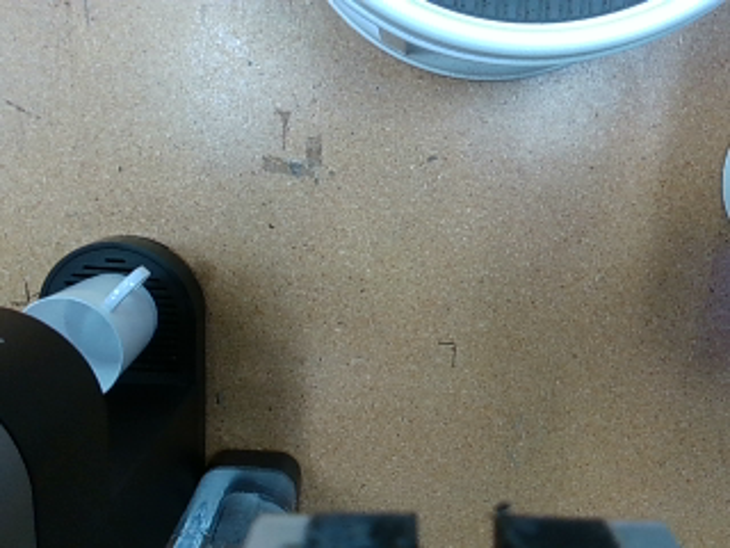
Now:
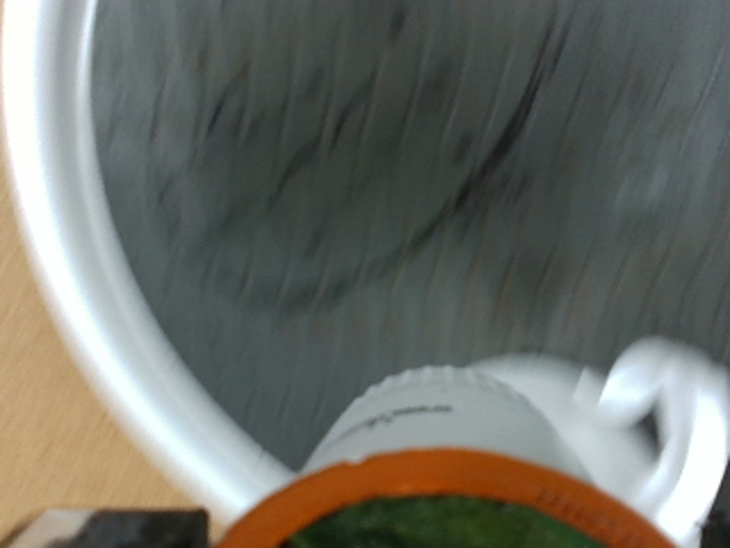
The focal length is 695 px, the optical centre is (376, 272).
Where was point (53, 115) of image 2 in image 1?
out of view
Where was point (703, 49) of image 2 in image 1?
out of view
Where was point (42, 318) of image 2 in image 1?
[136, 37]
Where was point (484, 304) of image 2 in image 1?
out of view
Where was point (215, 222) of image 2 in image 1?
out of view
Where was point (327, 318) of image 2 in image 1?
out of view
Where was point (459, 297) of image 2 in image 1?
out of view
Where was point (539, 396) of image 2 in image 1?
out of view
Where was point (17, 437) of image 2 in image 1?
[102, 149]
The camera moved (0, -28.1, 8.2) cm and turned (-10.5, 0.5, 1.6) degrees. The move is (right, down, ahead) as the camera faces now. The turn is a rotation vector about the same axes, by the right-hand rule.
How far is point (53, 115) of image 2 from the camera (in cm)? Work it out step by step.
In image 1: out of view, so can't triangulate
Depth by eye ≈ 16.2 cm
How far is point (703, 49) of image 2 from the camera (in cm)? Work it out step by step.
In image 1: out of view, so can't triangulate
Depth by eye ≈ 16.2 cm
